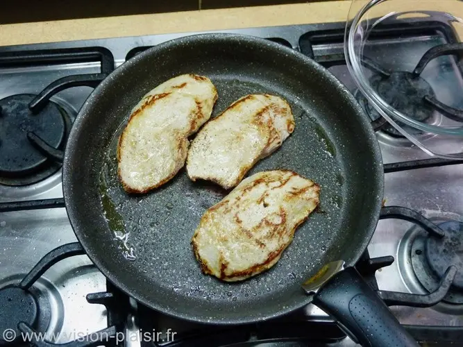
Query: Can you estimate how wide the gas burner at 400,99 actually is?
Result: The gas burner at 400,99: about 8.0 centimetres.
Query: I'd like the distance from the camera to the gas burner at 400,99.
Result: Around 61.1 centimetres.
